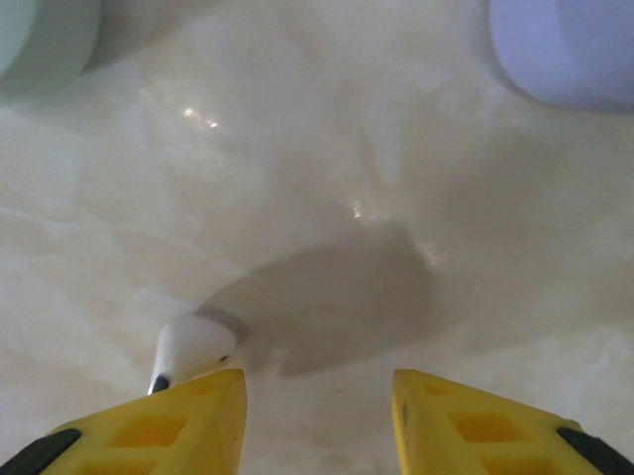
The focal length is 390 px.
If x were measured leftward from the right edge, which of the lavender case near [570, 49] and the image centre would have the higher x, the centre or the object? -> the centre
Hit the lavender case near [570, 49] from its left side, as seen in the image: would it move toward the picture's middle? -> no
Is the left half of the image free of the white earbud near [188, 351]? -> no
